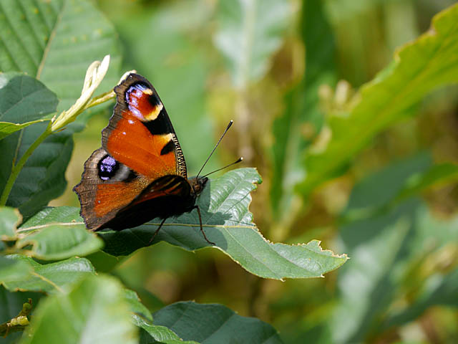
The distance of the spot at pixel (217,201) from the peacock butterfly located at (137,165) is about 2.3 cm.
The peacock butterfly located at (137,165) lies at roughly 17.6 cm from the camera.
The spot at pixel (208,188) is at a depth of 17.5 cm.
